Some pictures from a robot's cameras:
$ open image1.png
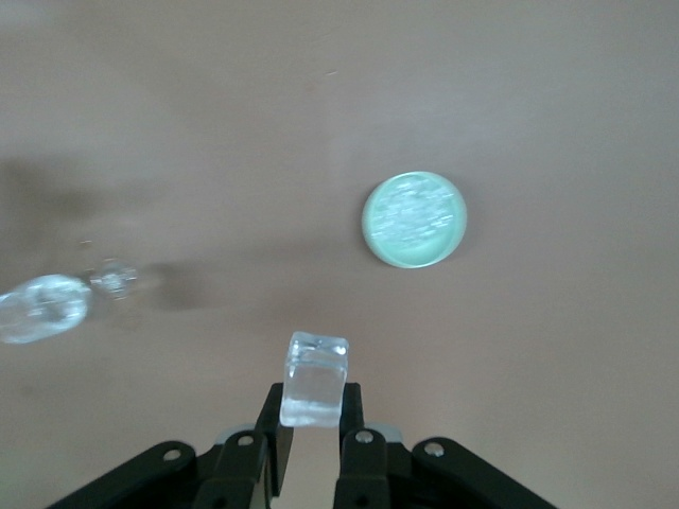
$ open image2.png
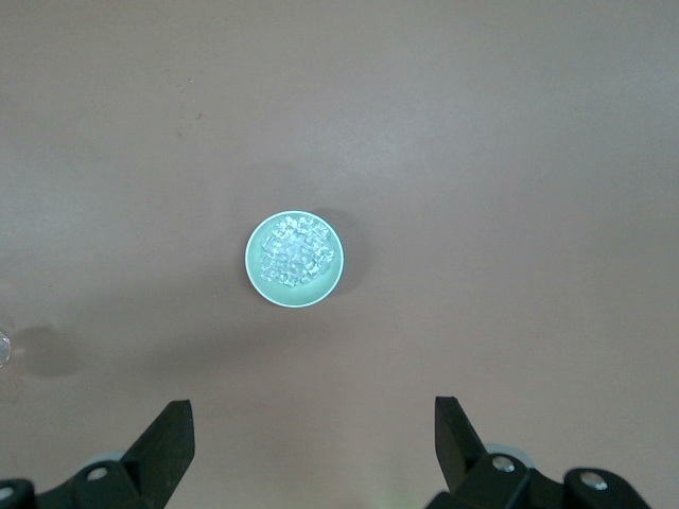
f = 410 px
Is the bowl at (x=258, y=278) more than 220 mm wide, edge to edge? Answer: no
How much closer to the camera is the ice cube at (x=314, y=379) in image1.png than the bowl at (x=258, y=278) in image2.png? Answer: 431 mm
